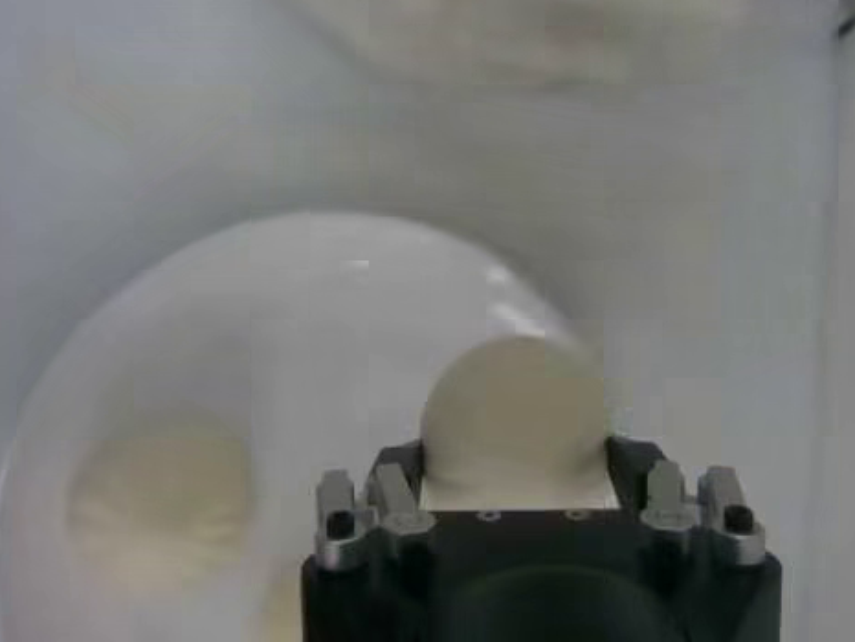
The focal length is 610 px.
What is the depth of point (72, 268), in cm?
28.8
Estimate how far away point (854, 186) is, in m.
0.44
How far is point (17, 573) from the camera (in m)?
0.27
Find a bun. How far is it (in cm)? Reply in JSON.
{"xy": [516, 420], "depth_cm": 22.6}
